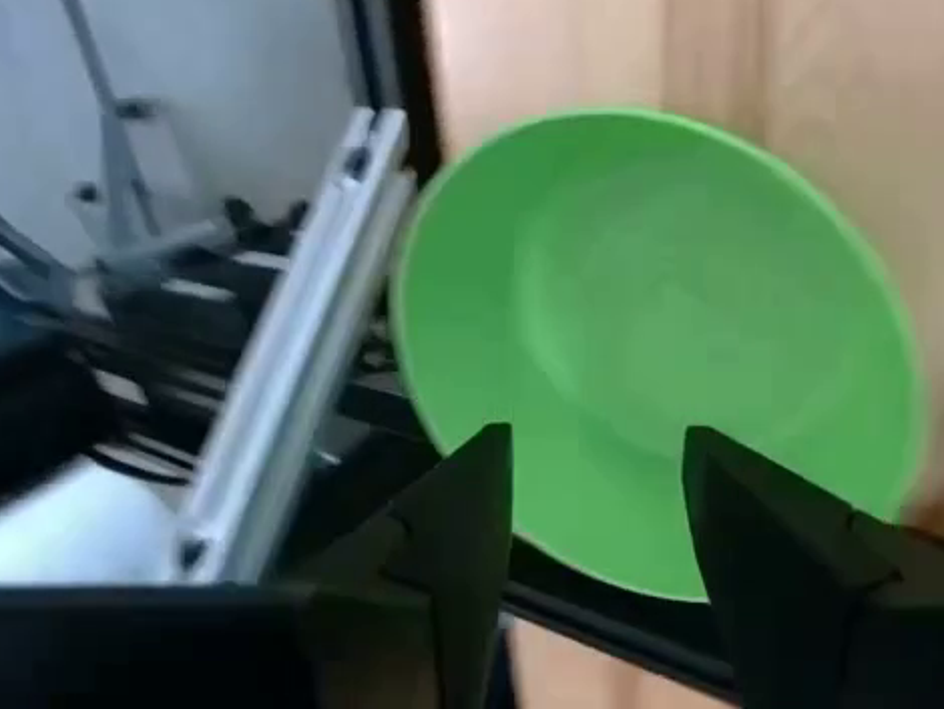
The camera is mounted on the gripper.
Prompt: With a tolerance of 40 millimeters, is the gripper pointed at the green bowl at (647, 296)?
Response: Yes.

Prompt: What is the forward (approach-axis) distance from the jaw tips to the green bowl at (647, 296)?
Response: 7.4 centimeters.

